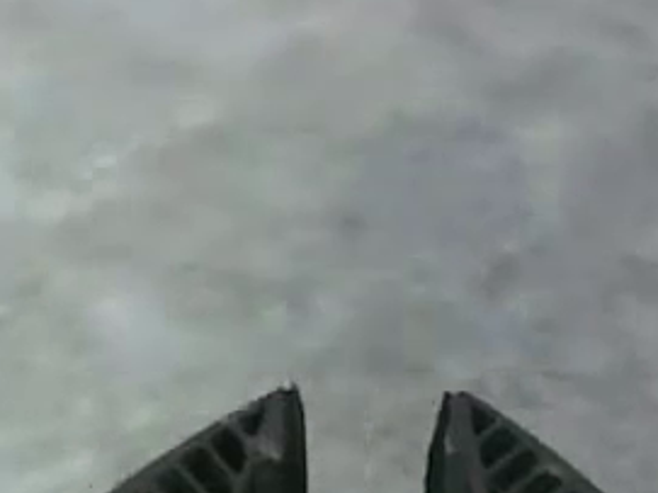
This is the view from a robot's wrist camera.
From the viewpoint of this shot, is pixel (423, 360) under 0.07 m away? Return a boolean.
false

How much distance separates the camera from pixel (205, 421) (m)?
0.16 m

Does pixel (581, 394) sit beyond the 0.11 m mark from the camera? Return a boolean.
true

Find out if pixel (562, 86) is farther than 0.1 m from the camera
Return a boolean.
true

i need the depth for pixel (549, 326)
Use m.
0.16 m

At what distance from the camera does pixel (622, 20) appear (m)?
0.16 m

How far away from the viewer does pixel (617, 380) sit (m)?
0.16 m

